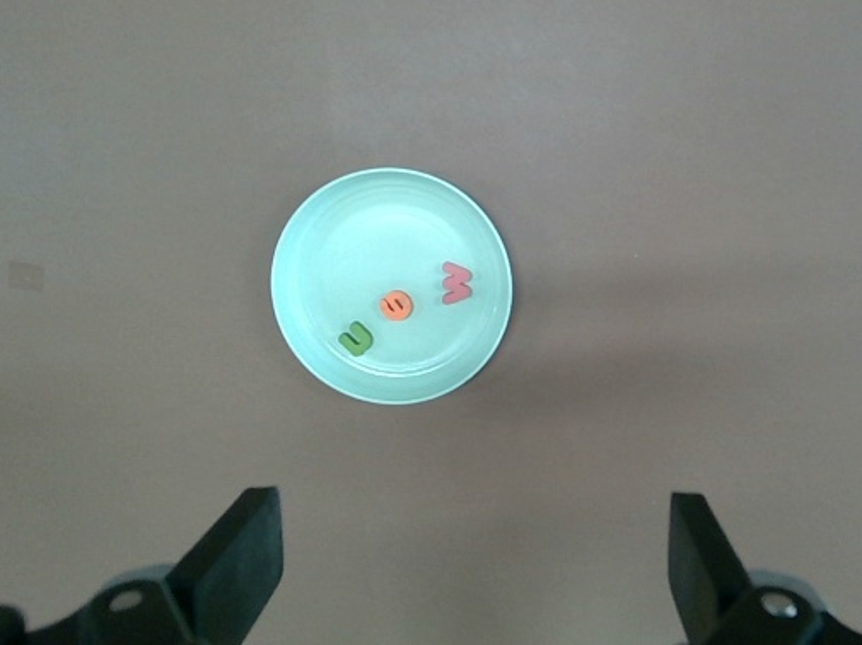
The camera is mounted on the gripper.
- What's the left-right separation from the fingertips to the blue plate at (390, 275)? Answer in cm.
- 10.0 cm left
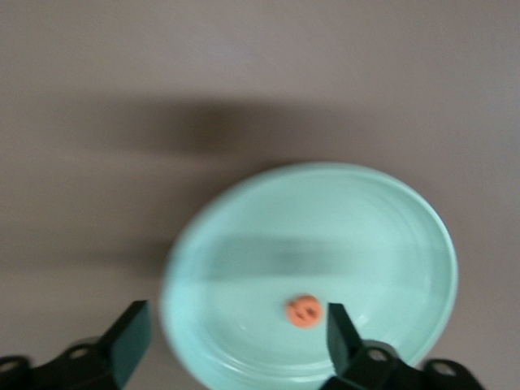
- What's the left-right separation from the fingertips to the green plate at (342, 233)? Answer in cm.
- 6.7 cm right
